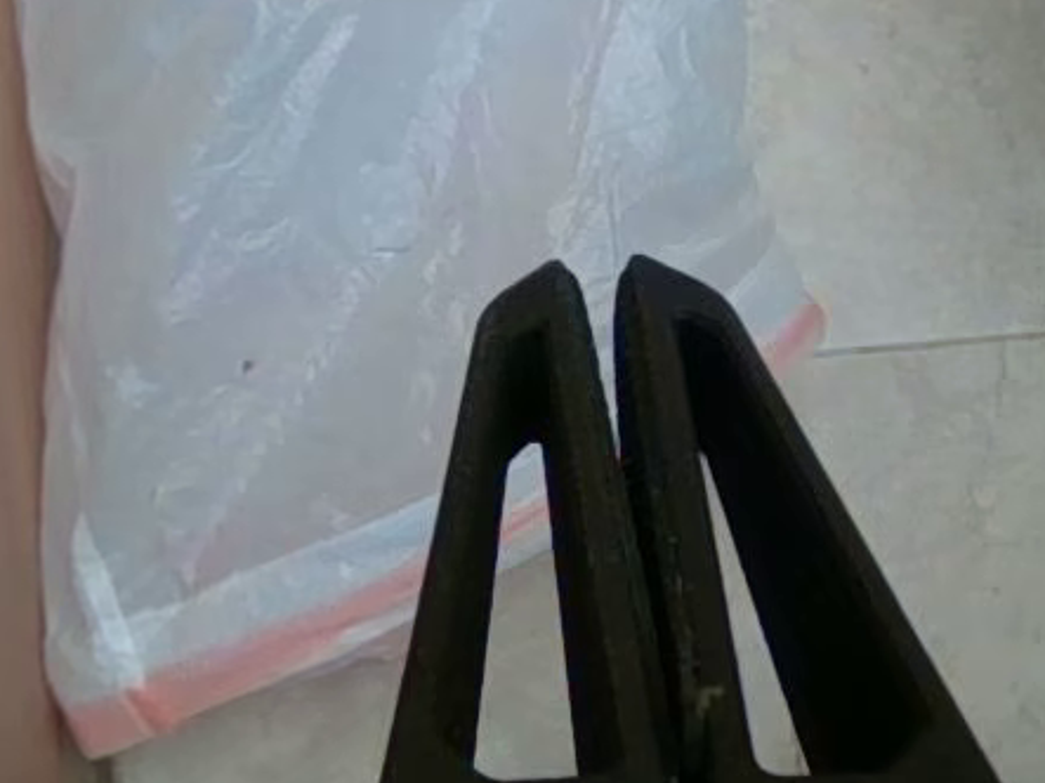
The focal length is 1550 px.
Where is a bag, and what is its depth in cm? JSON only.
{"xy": [385, 81], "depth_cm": 58.3}
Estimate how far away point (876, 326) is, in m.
0.709
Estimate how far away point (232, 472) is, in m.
0.572
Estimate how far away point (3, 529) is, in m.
0.536
